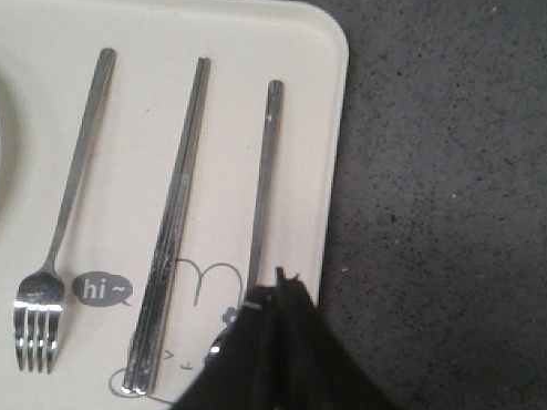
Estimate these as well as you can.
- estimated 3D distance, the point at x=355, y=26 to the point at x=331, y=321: 180 mm
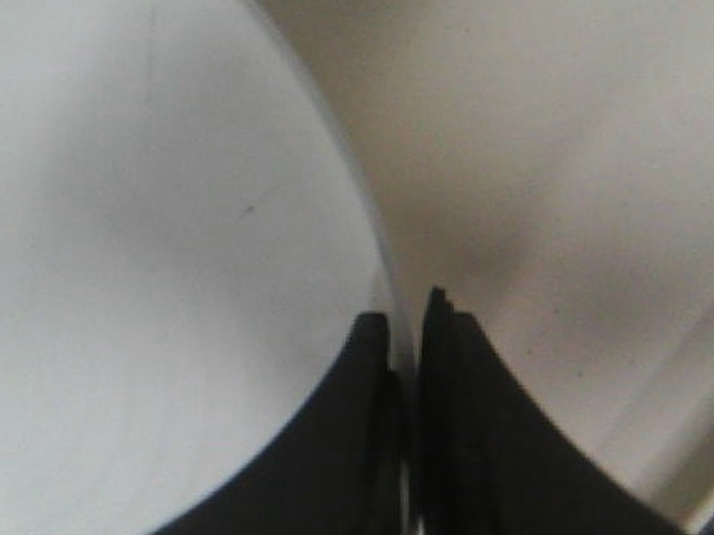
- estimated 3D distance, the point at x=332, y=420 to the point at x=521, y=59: 78 mm
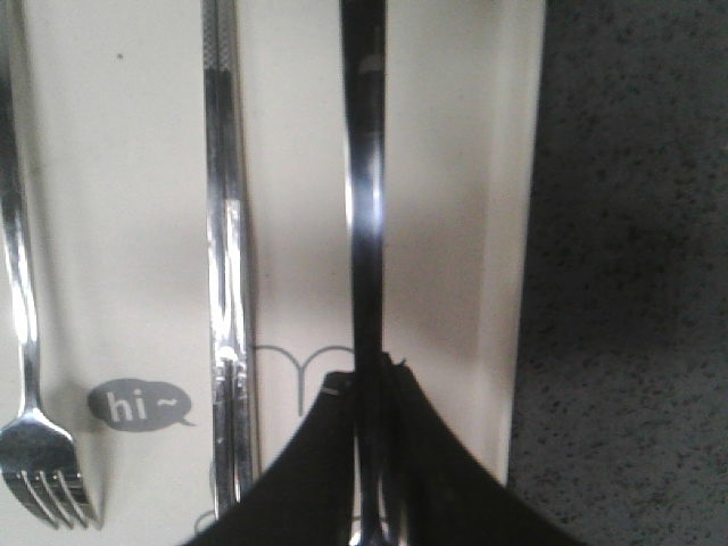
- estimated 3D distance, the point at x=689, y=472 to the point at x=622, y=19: 140 mm
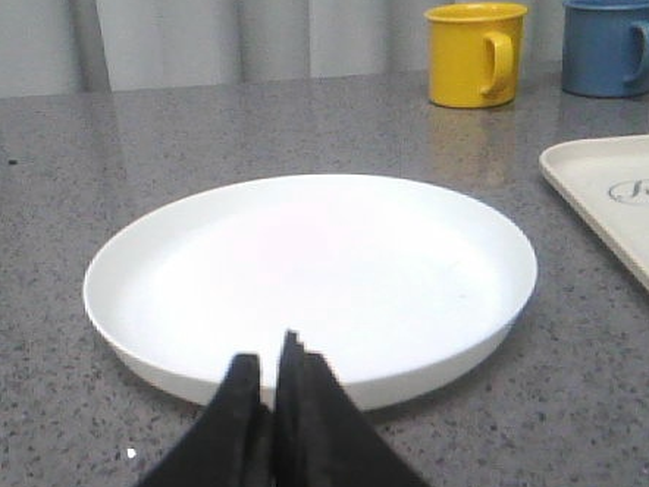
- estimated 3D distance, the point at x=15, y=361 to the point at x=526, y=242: 209 mm
